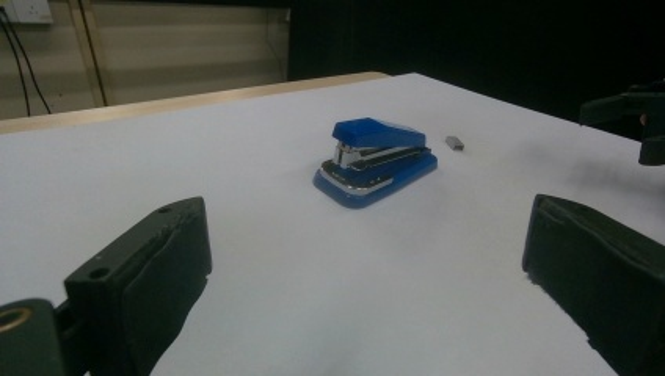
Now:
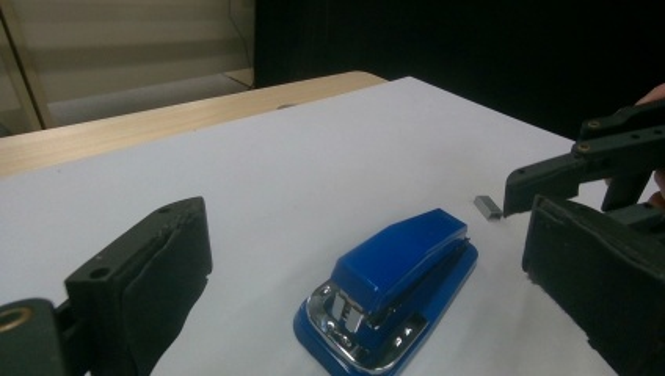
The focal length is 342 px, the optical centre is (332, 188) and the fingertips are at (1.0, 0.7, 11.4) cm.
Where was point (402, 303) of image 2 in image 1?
[376, 164]
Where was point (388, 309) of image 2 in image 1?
[366, 161]
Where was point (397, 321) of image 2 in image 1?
[372, 173]
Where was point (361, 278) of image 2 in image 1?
[346, 129]
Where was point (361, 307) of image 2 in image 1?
[348, 147]
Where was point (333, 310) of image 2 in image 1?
[333, 160]
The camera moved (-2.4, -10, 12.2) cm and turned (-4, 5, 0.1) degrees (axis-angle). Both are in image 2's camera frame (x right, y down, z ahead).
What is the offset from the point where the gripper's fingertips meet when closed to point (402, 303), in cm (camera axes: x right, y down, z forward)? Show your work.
In image 1: (376, 164)
Lens distortion: small
Without the rotation = (376, 164) rotated by (4, -5, -0.1) degrees = (346, 140)
Parallax in y = 140 - 303 = -163 px
Pixels from centre = 140 - 188 = -48 px
Depth = (focal length * move down - pixels from centre * move ahead) / parallax = (342 * (-10) - (-48) * 12.2) / (-163) = (-3420 - (-585.6)) / (-163) = -2834.4 / (-163) = 17.4 cm
Right of the camera = (x - centre x) * depth / focal length = (402 - 332) * 17.4 / 342 = 3.6 cm
Down from the camera = (y - centre y) * depth / focal length = (303 - 188) * 17.4 / 342 = 5.9 cm
From the fingertips = (right, down, depth) - fingertips = (3.6, 5.9, 17.4) - (1.0, 0.7, 11.4) = (2.6, 5.2, 6.0) cm
Between the fingers? no
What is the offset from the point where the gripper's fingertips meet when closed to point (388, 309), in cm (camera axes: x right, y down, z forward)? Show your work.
In image 1: (366, 161)
Lens distortion: small
Without the rotation = (366, 161) rotated by (4, -5, -0.1) degrees = (336, 137)
Parallax in y = 137 - 309 = -172 px
Pixels from centre = 137 - 188 = -51 px
Depth = (focal length * move down - pixels from centre * move ahead) / parallax = (342 * (-10) - (-51) * 12.2) / (-172) = (-3420 - (-622.2)) / (-172) = -2797.8 / (-172) = 16.3 cm
Right of the camera = (x - centre x) * depth / focal length = (388 - 332) * 16.3 / 342 = 2.7 cm
Down from the camera = (y - centre y) * depth / focal length = (309 - 188) * 16.3 / 342 = 5.8 cm
From the fingertips = (right, down, depth) - fingertips = (2.7, 5.8, 16.3) - (1.0, 0.7, 11.4) = (1.7, 5.1, 4.9) cm
Between the fingers? no
